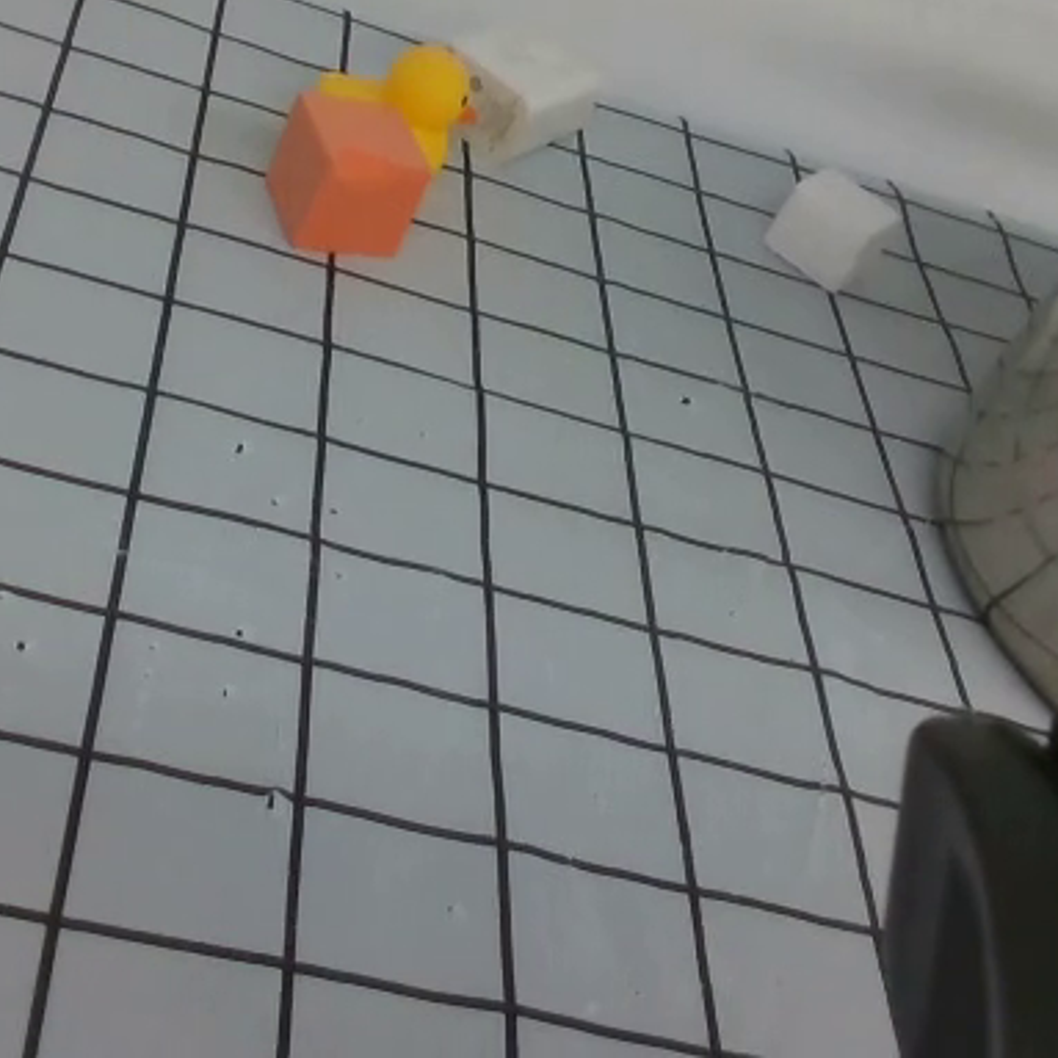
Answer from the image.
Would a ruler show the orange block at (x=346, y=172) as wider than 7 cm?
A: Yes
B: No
B: No
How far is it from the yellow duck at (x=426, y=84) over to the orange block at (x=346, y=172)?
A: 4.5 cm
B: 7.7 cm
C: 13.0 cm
B: 7.7 cm
